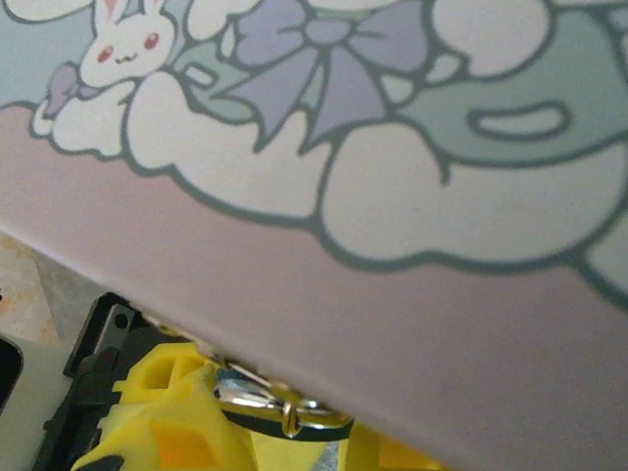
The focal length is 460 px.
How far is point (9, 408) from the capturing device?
0.132 metres

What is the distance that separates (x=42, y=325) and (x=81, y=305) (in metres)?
0.205

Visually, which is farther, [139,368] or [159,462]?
[139,368]

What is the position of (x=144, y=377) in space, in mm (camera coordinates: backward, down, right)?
(-139, 43, -52)

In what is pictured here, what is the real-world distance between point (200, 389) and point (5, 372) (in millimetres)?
84

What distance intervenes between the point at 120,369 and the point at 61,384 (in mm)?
27

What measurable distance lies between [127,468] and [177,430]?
0.42 inches

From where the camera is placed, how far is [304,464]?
12.6 cm

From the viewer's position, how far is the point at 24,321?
57.7 centimetres

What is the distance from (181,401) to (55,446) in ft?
0.285

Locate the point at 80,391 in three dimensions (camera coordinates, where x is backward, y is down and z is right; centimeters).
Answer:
(-14.5, 5.0, -7.5)

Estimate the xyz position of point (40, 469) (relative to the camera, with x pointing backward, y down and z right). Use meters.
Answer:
(-0.133, 0.069, -0.081)

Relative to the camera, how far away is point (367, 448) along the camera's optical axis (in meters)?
0.066

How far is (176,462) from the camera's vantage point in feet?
0.235

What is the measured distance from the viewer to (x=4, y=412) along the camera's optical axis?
13.0 centimetres

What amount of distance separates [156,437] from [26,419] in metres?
0.096

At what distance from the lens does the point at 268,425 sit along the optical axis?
83 mm

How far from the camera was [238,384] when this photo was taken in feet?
0.269

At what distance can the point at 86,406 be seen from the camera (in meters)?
0.142
